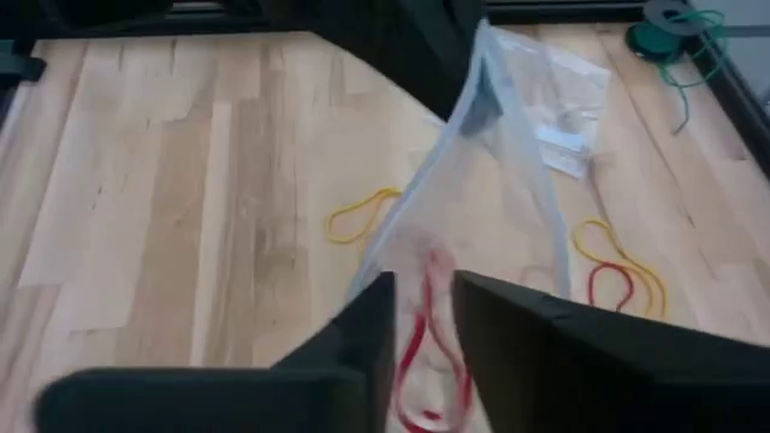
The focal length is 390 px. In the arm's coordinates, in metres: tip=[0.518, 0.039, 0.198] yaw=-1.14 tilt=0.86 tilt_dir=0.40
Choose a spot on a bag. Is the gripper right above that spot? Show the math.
Bag: pixel (474, 218)
Where the gripper would land: (393, 373)
Offset right in the image ≈ 0.072 m
Offset up in the image ≈ 0.128 m
Image right, in the arm's axes = (cos(yaw), sin(yaw)) = (cos(-1.14), sin(-1.14)) = (0.418, -0.909)
Image up, in the arm's axes = (-sin(yaw), cos(yaw)) = (0.909, 0.418)
Move = offset right · image right + offset up · image up = 0.072 · (0.418, -0.909) + 0.128 · (0.909, 0.418) = (0.146, -0.012) m
Goal = tip + move = (0.518, 0.039) + (0.146, -0.012) = (0.664, 0.027) m
Length of the move = √(0.146² + (-0.012)²) = 0.146 m
Lined up (within 0.02 m)? 0.146 ≥ 0.02, so no
